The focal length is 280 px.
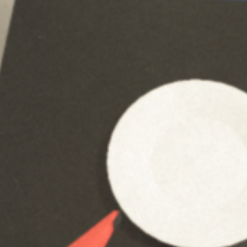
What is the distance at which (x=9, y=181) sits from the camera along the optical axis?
321 millimetres

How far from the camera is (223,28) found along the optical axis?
0.383m

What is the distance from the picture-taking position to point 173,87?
32.7cm

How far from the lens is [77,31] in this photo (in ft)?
1.348

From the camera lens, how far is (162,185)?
285 millimetres

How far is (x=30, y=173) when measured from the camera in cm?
32.1

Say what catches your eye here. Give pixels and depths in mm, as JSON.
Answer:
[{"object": "plate", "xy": [198, 163], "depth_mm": 289}]
